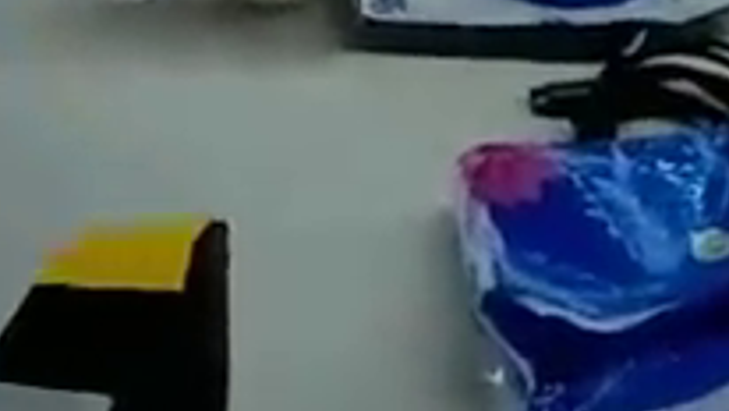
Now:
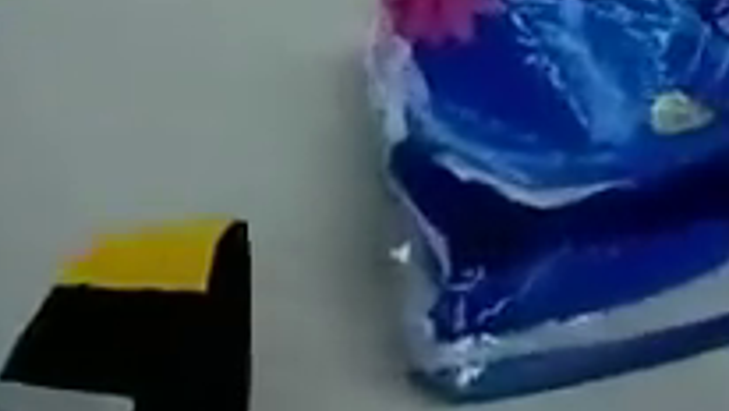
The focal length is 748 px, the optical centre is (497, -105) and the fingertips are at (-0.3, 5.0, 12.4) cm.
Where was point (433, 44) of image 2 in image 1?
[507, 206]
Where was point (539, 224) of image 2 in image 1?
[606, 345]
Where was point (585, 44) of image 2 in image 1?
[634, 195]
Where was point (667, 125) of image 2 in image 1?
[706, 255]
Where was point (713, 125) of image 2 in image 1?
out of view
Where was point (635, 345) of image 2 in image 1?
out of view
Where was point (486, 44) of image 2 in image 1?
[552, 204]
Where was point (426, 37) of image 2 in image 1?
[501, 201]
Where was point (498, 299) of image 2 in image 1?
[575, 407]
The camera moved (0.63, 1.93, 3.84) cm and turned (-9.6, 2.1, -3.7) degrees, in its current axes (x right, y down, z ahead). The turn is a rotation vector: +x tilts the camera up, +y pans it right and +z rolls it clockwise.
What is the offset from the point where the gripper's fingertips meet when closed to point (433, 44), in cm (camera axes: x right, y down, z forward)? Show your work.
Match in image 1: (507, 206)
Lens distortion: significant, but it mostly cancels in the depth
With the camera's turn undone = (507, 206) rotated by (9.6, -2.1, 3.7) degrees = (465, 67)
Shift in x = 465 - 433 = 32 px
Pixels from centre = 465 - 497 = -32 px
Depth = (focal length * move right - pixels from centre * move ahead) / shift = (748 * 0.63 - (-32) * 3.84) / 32 = (471.24 - (-122.88)) / 32 = 594.12 / 32 = 18.6 cm
Right of the camera = (x - centre x) * depth / focal length = (433 - 497) * 18.6 / 748 = -1.6 cm
Down from the camera = (y - centre y) * depth / focal length = (44 - (-105)) * 18.6 / 748 = 3.7 cm
From the fingertips = (right, down, depth) - fingertips = (-1.6, 3.7, 18.6) - (-0.3, 5.0, 12.4) = (-1.3, -1.3, 6.2) cm
Would the fingertips close on that exact spot? no
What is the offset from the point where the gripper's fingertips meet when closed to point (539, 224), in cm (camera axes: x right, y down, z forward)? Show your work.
Match in image 1: (606, 345)
Lens distortion: too large to triangulate
Depth by eye ≈ 15.9 cm
Right of the camera ≈ 1.0 cm
Down from the camera ≈ 7.5 cm
From the fingertips = (right, down, depth) - fingertips = (1.0, 7.5, 15.9) - (-0.3, 5.0, 12.4) = (1.3, 2.5, 3.5) cm
Would the fingertips close on that exact spot? no
